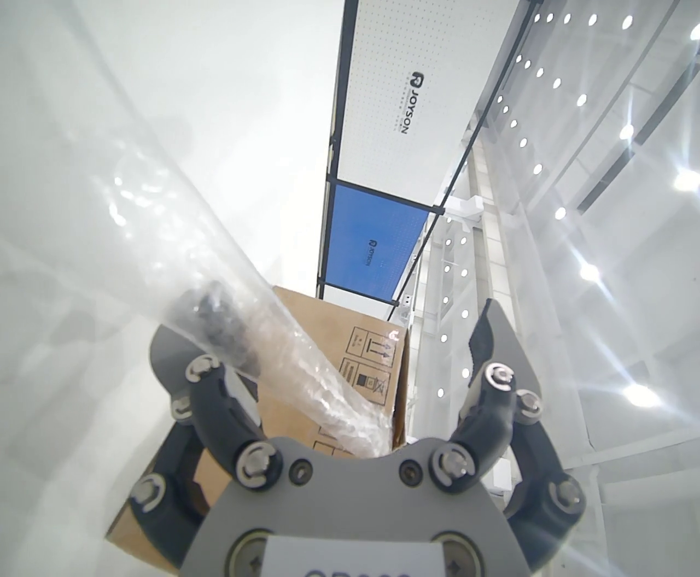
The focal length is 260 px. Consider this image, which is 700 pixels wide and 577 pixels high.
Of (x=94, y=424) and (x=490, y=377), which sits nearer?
(x=490, y=377)

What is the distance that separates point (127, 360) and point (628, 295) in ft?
19.257

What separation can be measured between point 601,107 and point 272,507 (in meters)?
7.701

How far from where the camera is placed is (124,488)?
156 mm

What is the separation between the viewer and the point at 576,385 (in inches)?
166.85

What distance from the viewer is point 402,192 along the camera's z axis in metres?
2.301

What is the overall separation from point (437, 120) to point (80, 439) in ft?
7.477

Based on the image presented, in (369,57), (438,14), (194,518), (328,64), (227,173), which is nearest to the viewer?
(194,518)

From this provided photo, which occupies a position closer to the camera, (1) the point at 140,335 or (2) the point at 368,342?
(1) the point at 140,335

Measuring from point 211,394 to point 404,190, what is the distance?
7.957ft

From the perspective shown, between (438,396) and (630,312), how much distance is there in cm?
412.0

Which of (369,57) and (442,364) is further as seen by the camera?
(442,364)

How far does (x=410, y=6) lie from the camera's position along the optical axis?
145.4 cm

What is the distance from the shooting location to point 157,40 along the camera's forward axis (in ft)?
0.309

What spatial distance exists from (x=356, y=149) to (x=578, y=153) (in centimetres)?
589.6

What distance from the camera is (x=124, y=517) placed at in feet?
0.505

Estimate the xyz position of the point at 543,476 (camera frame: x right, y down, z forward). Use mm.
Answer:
(49, 50, 65)

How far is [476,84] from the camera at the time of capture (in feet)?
5.390

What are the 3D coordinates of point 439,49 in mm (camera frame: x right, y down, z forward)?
(520, -1515, 1567)

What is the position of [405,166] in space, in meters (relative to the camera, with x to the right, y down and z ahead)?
(0.404, -1.009, 2.142)

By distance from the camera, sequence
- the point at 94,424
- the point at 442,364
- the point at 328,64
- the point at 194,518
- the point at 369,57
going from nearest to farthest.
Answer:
the point at 194,518 → the point at 94,424 → the point at 328,64 → the point at 369,57 → the point at 442,364

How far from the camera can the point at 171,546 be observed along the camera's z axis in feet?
0.183

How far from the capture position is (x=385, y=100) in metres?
1.859
